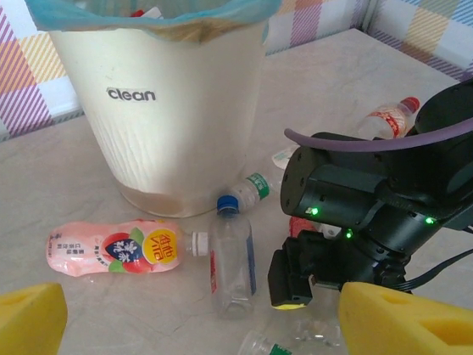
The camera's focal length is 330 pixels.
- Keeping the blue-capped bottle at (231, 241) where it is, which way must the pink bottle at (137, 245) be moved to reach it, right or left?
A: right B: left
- A: right
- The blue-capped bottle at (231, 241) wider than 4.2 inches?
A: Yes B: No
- B: No
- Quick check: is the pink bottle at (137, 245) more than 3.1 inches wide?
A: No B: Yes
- A: No
